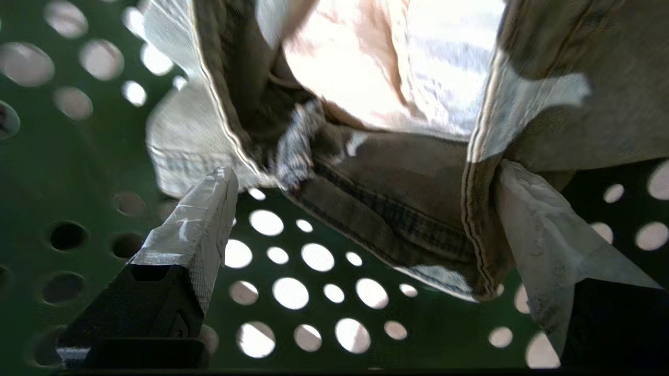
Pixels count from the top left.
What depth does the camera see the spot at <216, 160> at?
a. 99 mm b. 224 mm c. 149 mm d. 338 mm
c

